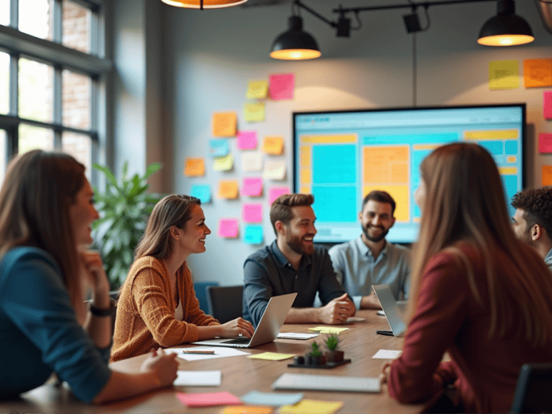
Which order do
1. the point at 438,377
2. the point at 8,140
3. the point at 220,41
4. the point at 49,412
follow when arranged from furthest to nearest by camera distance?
the point at 220,41 > the point at 8,140 > the point at 438,377 > the point at 49,412

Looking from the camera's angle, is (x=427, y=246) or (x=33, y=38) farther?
(x=33, y=38)

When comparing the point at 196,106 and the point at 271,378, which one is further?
the point at 196,106

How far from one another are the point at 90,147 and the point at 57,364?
14.4 feet

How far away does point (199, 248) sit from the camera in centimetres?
278

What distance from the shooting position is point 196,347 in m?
2.39

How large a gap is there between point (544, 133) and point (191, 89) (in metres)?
2.87

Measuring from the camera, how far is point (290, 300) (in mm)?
2493

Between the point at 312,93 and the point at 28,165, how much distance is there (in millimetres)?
4002

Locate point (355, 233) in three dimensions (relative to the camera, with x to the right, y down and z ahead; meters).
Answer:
(0.62, 0.20, 5.15)

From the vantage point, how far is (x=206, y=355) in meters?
2.25

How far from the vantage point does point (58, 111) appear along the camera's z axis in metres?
5.24

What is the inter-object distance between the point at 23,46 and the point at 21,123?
1.86 ft

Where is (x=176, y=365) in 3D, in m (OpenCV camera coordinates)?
(-0.27, 0.43, 1.76)

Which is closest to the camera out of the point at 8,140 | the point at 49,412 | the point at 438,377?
the point at 49,412

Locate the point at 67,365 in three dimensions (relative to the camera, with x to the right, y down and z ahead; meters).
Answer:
(-0.46, 0.35, 1.42)

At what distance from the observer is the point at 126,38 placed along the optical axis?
18.4ft

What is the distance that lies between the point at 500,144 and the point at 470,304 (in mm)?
3558

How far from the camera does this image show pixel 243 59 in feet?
18.3

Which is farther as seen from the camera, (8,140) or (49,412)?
(8,140)

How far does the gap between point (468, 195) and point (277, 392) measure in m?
0.70

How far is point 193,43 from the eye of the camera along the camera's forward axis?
5747 millimetres

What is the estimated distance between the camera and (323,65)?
5.34 metres
